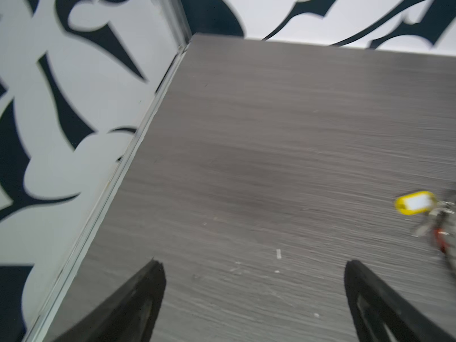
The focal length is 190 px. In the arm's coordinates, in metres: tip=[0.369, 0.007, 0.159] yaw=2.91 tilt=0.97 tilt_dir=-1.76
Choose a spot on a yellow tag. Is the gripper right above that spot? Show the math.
Yellow tag: at (415, 202)
Where the gripper would land: (258, 273)
Error right in the picture: about 0.203 m
Error up in the picture: about 0.072 m
Picture right, in the arm's axes = (cos(yaw), sin(yaw)) = (cos(2.91), sin(2.91)) = (-0.973, 0.230)
Picture up, in the arm's axes = (-sin(yaw), cos(yaw)) = (-0.230, -0.973)
Move = error right * picture right + error up * picture up = 0.203 * (-0.973, 0.230) + 0.072 * (-0.230, -0.973) = (-0.214, -0.023) m
Goal = tip + move = (0.369, 0.007) + (-0.214, -0.023) = (0.155, -0.016) m
Length of the move = sqrt((-0.214)^2 + (-0.023)^2) = 0.215 m
Lined up (within 0.02 m)? 0.215 >= 0.02, so no
